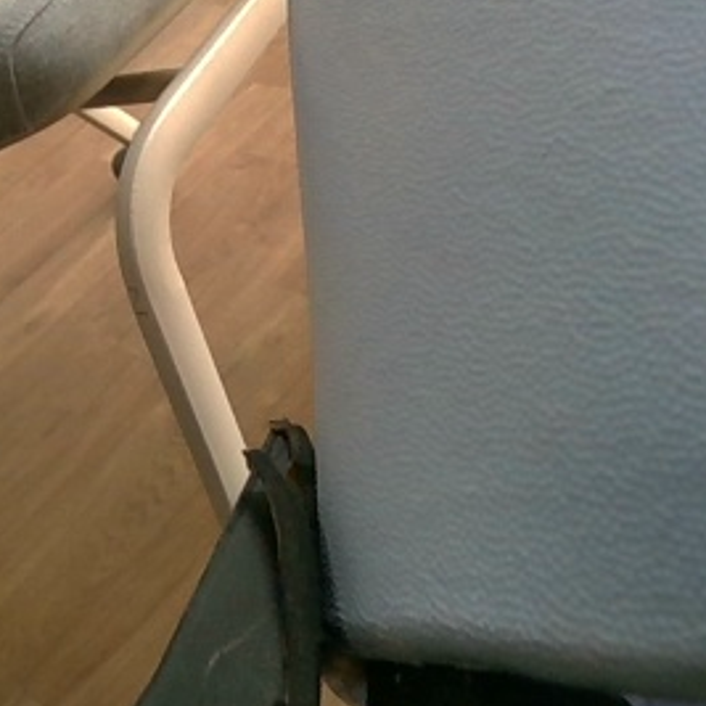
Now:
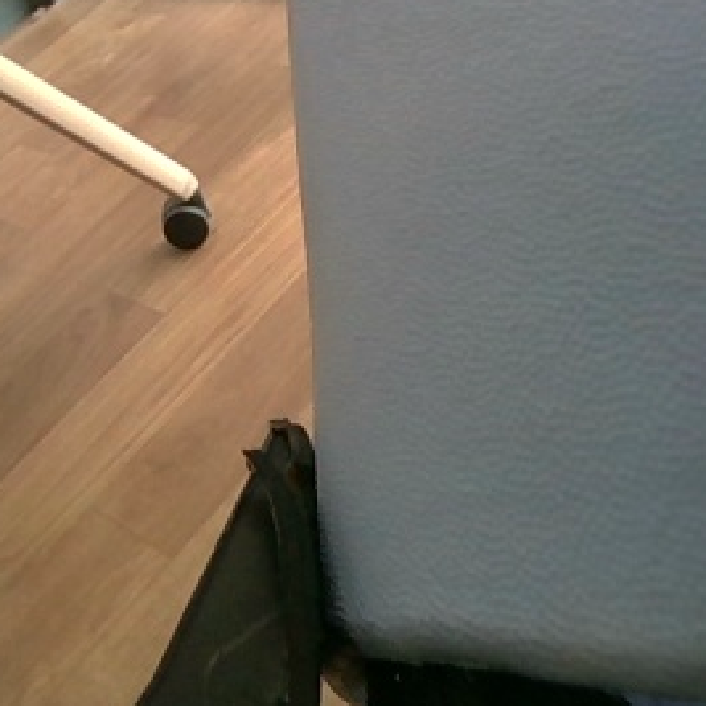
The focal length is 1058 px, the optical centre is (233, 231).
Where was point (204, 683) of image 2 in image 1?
on the gripper
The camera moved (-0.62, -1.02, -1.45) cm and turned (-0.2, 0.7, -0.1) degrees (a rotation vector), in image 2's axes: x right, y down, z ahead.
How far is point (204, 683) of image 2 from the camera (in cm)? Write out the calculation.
Same point in image 1: it moves with the camera, so can't triangulate
Depth by eye ≈ 6.5 cm
